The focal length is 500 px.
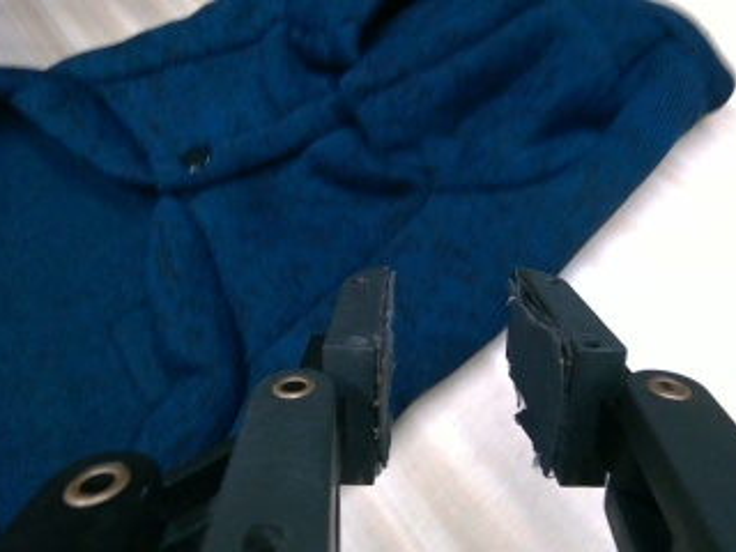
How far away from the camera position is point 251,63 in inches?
8.57

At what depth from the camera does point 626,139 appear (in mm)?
168

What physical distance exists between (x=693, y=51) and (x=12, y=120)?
0.28m

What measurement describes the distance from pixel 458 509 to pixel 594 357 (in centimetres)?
9.6

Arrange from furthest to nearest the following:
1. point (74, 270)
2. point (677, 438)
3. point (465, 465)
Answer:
point (74, 270), point (465, 465), point (677, 438)

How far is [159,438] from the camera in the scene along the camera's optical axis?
0.15 m

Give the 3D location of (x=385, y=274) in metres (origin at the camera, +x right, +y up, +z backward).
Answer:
(0.004, 0.000, -0.100)

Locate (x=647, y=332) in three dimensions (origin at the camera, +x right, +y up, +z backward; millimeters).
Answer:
(95, -19, -163)

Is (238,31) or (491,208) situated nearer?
(491,208)

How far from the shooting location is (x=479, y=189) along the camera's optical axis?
17.1 centimetres

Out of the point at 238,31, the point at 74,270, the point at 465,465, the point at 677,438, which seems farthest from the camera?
the point at 238,31

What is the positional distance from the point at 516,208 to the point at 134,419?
5.57 inches

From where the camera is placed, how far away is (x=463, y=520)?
144mm

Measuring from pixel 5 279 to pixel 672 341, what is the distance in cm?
23.9

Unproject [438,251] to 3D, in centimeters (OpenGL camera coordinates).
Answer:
(2.4, 0.8, -16.7)

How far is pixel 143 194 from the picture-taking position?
0.639 ft

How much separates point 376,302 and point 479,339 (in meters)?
0.08

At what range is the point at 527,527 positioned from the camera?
0.466ft

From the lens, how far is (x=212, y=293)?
167 millimetres

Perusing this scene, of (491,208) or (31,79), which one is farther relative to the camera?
(31,79)

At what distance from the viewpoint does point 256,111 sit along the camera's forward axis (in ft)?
0.67

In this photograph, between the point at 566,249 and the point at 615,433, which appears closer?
the point at 615,433

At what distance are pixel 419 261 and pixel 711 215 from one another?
0.12 metres
